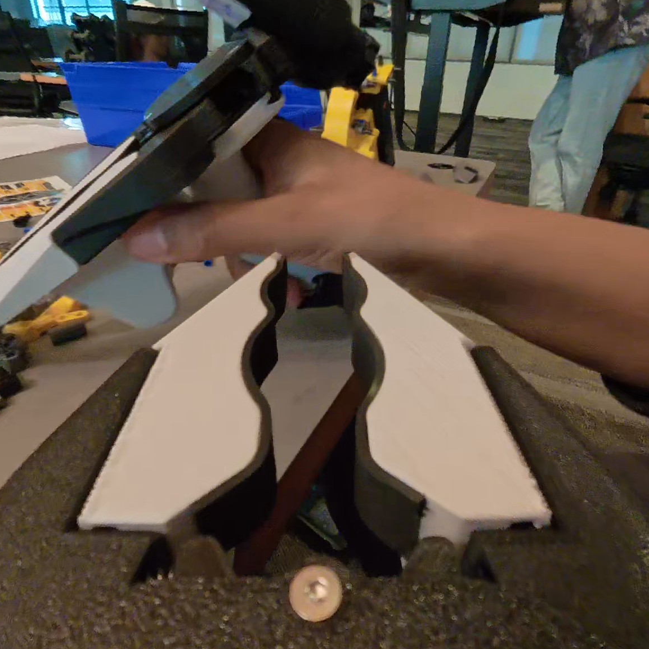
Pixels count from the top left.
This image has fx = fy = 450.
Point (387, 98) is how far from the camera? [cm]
Approximately 43.5 centimeters.
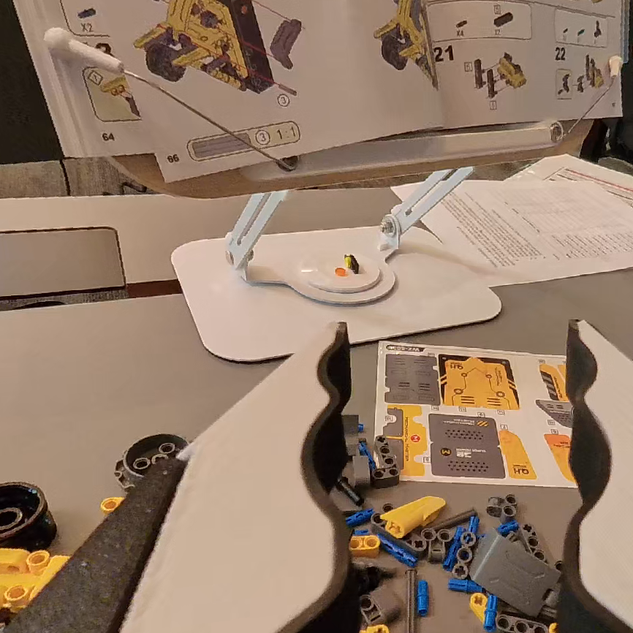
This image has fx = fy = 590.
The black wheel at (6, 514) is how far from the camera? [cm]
Approximately 28.4 centimeters.
